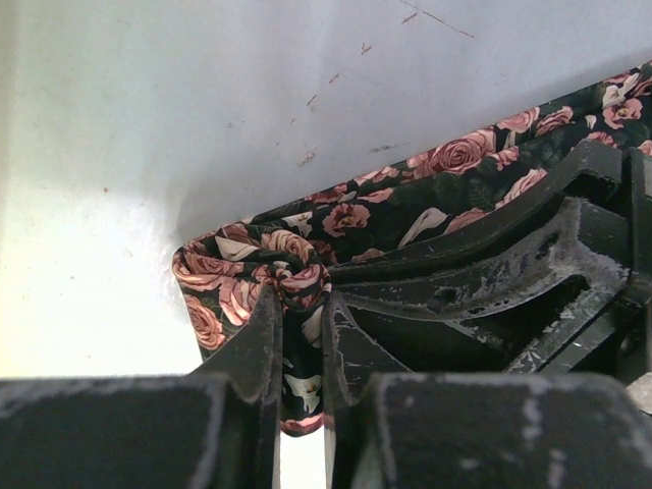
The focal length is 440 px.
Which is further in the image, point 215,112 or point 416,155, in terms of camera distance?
point 416,155

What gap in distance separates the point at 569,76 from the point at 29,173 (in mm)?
212

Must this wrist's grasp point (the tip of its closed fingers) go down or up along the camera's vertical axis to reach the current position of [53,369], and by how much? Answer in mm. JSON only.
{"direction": "down", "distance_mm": 33}

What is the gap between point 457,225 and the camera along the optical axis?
184 millimetres

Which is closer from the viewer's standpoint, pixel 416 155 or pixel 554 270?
pixel 554 270

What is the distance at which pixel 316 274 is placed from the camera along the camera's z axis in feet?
0.460

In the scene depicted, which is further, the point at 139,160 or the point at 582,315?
the point at 139,160

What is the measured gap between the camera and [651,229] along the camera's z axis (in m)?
0.093

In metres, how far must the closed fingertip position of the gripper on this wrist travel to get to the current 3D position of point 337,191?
0.047

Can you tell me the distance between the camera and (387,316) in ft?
0.432

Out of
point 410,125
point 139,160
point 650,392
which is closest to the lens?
point 650,392

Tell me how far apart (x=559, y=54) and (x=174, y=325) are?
195mm

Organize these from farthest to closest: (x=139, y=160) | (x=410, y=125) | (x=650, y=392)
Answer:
1. (x=410, y=125)
2. (x=139, y=160)
3. (x=650, y=392)

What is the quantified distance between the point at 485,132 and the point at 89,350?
0.606 ft

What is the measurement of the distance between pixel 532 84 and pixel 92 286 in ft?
0.638

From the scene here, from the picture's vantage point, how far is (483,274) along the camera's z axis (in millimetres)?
115

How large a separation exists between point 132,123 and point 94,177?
23 millimetres

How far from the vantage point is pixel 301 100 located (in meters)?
0.159

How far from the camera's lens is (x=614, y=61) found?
190mm

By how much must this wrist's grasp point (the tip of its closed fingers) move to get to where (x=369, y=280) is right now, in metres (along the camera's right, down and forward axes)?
(0.021, -0.005, 0.009)

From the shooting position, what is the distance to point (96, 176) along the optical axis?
0.490 feet

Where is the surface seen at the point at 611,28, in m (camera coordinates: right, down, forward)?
(0.118, -0.090, 0.182)

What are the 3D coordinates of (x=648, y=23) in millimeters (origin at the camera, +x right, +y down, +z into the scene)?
(136, -93, 186)

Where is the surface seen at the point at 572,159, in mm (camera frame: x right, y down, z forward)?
(67, -23, 120)

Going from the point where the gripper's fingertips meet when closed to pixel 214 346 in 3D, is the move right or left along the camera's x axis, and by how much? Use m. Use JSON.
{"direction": "left", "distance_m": 0.033}

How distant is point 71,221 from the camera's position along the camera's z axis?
0.502ft
